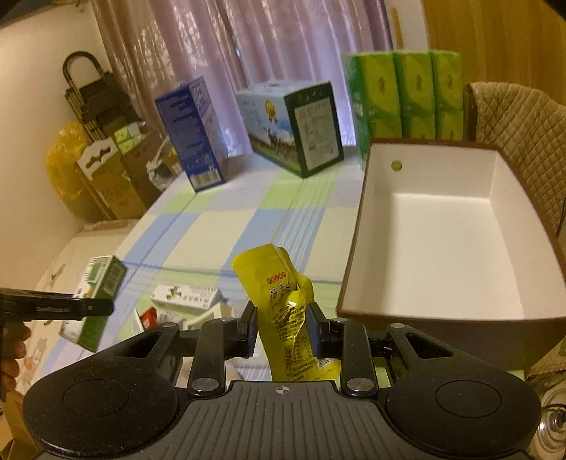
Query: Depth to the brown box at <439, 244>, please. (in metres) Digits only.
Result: 0.365
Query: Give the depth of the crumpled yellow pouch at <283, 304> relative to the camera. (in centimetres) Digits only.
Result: 13.6
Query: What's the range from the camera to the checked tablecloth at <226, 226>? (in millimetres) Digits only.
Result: 538
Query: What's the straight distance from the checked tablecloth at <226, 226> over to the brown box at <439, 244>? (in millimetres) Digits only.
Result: 401
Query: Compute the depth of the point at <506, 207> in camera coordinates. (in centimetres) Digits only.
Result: 31.7
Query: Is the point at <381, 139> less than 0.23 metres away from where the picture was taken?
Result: no
